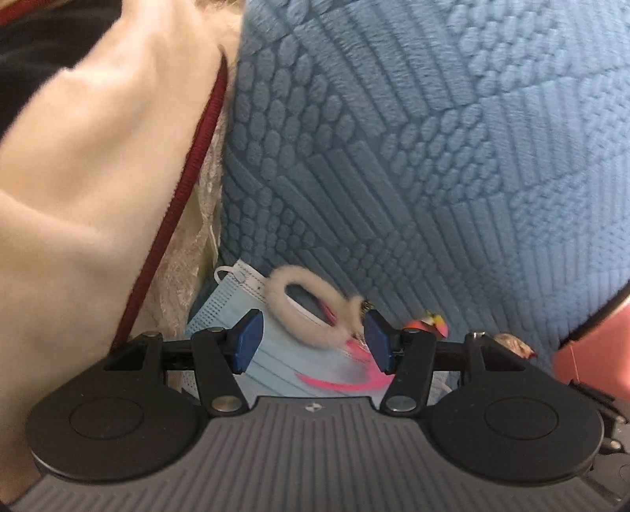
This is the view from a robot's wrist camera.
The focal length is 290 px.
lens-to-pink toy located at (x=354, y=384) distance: 0.18 metres
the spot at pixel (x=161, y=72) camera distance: 0.08 metres
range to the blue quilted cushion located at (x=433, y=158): 0.14 metres
